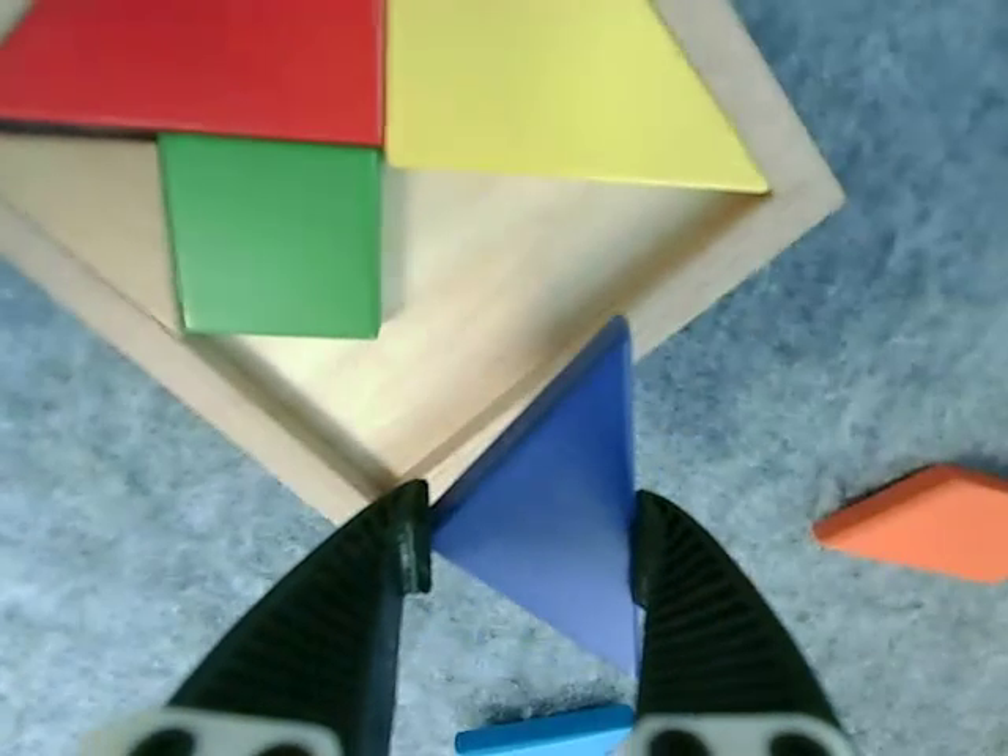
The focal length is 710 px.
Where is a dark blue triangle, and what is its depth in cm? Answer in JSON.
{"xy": [537, 518], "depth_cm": 11.4}
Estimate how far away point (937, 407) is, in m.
0.17
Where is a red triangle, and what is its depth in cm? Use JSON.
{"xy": [274, 70], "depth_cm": 11.4}
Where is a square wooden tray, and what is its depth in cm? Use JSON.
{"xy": [509, 268], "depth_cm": 14.0}
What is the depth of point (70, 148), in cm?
11.8
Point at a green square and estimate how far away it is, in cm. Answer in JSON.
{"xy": [274, 221], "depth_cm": 12.4}
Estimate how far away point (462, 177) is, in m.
0.13
